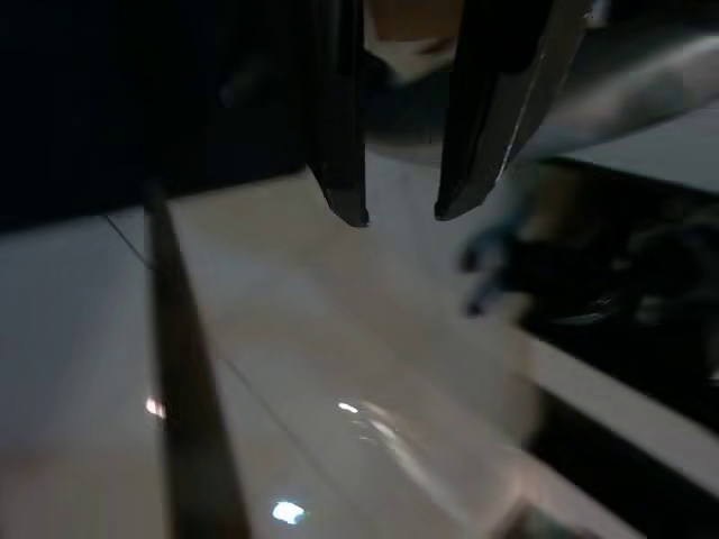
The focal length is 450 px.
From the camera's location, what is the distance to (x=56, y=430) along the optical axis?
80.0 cm

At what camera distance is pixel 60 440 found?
0.809m

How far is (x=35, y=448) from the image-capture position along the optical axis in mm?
793

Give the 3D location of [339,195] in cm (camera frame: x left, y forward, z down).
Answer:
(0.4, 9.0, -1.6)

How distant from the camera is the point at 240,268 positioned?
865 millimetres

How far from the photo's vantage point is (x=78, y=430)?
2.685 ft

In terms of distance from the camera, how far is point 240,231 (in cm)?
83.7

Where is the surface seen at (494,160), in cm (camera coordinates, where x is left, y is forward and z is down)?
(-2.4, 8.1, -2.1)

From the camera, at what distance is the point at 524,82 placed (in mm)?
67

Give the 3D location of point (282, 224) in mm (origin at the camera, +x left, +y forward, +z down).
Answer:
(154, 886, -105)

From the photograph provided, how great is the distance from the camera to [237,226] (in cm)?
82.8

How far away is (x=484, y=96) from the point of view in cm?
7.3
